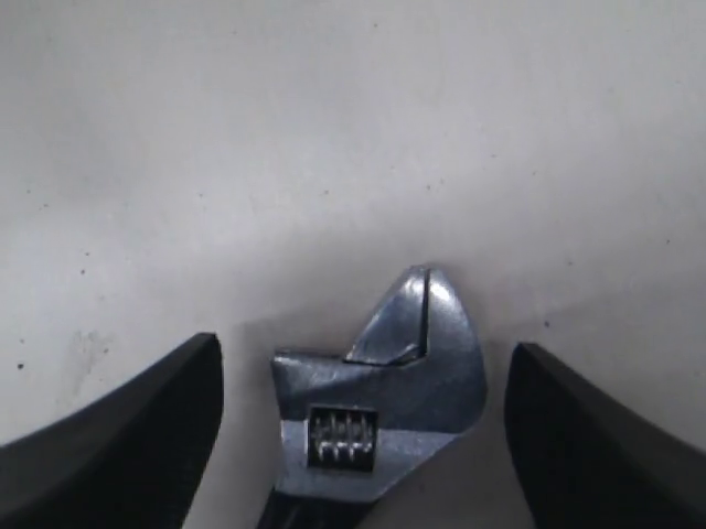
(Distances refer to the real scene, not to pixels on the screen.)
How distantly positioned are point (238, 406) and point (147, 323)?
0.03 meters

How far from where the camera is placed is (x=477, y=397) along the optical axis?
0.12 meters

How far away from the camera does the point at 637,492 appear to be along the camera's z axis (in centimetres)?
6.9

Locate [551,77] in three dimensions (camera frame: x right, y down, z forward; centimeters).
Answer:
(5.1, -4.2, 14.0)

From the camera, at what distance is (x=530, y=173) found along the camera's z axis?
139 mm

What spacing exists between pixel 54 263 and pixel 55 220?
11mm

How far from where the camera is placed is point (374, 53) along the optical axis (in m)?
0.14

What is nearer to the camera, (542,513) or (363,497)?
(542,513)

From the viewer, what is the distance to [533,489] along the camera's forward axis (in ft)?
0.34

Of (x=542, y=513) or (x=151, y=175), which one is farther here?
(x=151, y=175)

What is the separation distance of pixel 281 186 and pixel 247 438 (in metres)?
0.07

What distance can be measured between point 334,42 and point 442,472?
0.11 meters

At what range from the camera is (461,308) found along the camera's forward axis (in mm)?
125

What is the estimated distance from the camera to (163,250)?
0.463ft

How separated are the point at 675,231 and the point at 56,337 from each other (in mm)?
159

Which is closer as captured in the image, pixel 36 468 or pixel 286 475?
pixel 36 468

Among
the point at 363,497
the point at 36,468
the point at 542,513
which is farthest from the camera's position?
the point at 363,497

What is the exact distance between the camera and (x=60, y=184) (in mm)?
142

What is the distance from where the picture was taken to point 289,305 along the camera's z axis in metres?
0.14

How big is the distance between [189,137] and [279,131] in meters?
0.02

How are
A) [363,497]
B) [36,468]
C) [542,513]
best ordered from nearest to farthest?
[36,468], [542,513], [363,497]

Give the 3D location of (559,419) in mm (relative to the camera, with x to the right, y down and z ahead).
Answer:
(36, 30, 94)

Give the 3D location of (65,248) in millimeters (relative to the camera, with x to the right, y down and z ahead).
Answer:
(-74, 2, 142)
